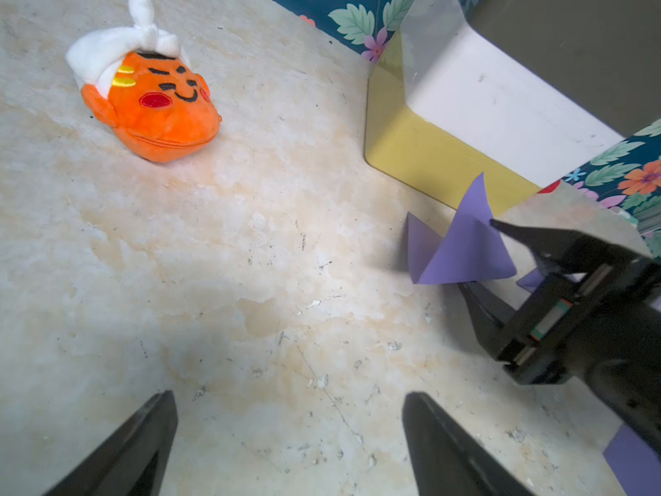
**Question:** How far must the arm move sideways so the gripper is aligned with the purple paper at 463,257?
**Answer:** right: 15.3 cm

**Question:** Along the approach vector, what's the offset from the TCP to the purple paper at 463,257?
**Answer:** approx. 16.1 cm

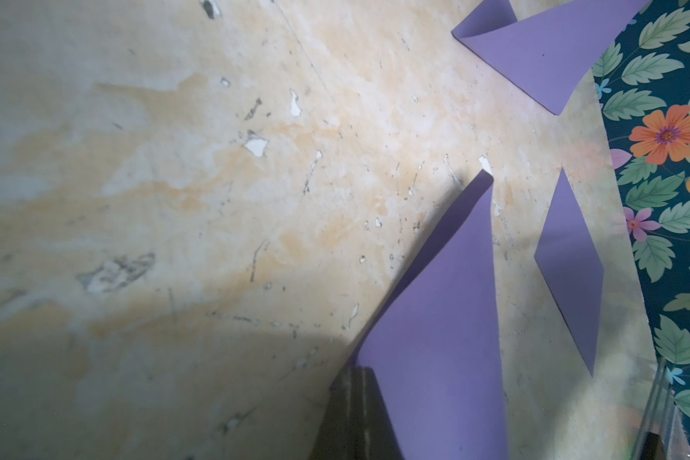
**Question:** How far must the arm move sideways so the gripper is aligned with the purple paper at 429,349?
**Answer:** right: 3.0 cm

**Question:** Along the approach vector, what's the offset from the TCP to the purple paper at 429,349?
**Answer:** approx. 1.6 cm

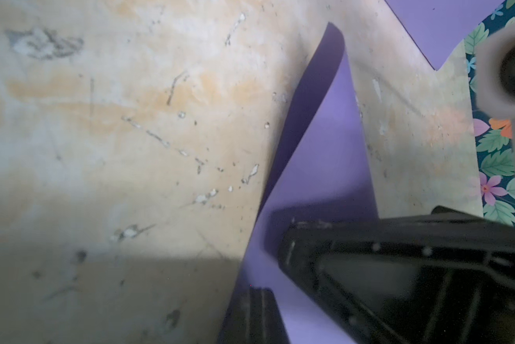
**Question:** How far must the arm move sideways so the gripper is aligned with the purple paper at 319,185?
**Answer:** right: 2.6 cm

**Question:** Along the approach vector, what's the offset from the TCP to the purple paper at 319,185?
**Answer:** approx. 3.3 cm

